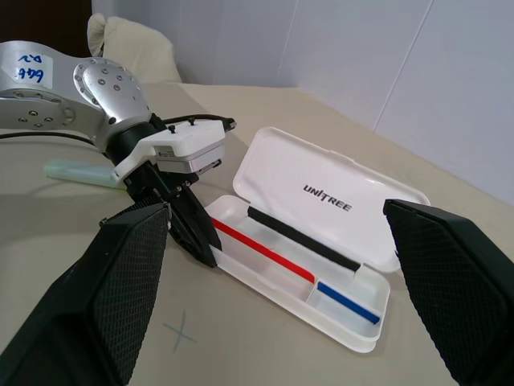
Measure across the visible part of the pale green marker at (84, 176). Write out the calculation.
True size ≈ 2.4 cm
Edges: (83, 184), (87, 163)
Size in the image = √((87 - 83)² + (184 - 163)²) = 21 px
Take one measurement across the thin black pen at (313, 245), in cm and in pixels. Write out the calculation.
True size ≈ 12.8 cm
Edges: (248, 210), (357, 269)
Size in the image = √((357 - 248)² + (269 - 210)²) = 124 px
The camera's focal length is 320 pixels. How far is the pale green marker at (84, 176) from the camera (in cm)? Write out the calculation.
Depth = focal length · true size / size in the image = 320 · 2.4 / 21 = 36.6 cm
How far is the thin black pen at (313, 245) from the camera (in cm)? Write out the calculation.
Depth = focal length · true size / size in the image = 320 · 12.8 / 124 = 33.0 cm
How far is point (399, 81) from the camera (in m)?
0.688
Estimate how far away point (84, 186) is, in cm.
33.8
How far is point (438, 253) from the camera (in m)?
0.074
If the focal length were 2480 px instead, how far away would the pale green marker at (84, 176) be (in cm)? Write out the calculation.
Depth = focal length · true size / size in the image = 2480 · 2.4 / 21 = 283.4 cm
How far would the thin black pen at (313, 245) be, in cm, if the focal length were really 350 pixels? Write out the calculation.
Depth = focal length · true size / size in the image = 350 · 12.8 / 124 = 36.1 cm
